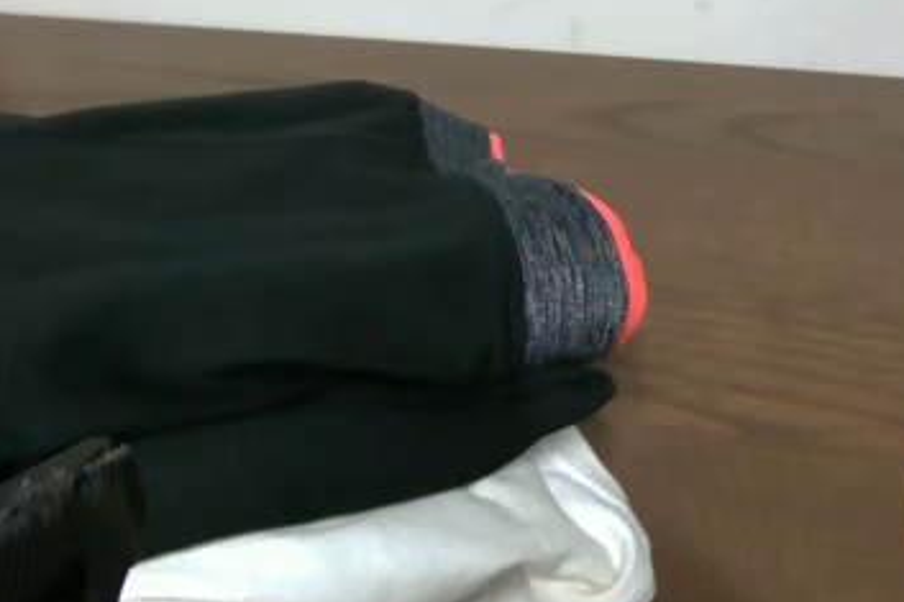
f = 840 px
The distance separating the white garment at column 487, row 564 from the fingertips is 131 mm.
In this image, the depth of the black cloth at column 203, row 280 is roughly 206 mm.
Laterally, the black cloth at column 203, row 280 lies away from the gripper tips by 82 mm left.
